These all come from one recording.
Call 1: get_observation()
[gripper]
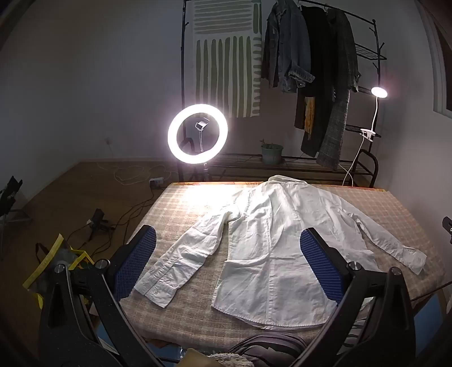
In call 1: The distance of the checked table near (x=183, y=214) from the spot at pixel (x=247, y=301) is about four hundred four millimetres.
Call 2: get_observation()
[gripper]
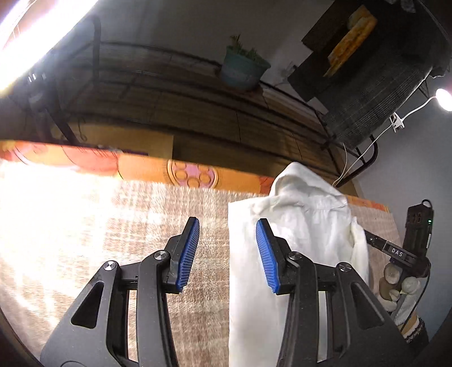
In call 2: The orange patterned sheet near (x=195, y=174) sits one hundred seventy-nine millimetres from the camera.
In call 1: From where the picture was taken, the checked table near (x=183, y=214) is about six hundred thirty-six millimetres away.
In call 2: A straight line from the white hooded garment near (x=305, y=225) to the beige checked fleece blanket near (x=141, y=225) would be one hundred seventy-four millimetres long.
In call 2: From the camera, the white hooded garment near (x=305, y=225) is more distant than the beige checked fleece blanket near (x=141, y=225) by fifty-seven millimetres.
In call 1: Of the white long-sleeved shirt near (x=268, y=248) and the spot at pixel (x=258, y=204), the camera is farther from the spot at pixel (x=258, y=204).
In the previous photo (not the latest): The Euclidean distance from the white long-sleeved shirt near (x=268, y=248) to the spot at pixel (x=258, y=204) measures two hundred twelve millimetres.
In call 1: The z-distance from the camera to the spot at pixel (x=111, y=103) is one thousand six hundred eighty-eight millimetres.
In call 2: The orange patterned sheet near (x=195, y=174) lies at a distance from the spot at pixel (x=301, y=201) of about one hundred twenty-seven millimetres.
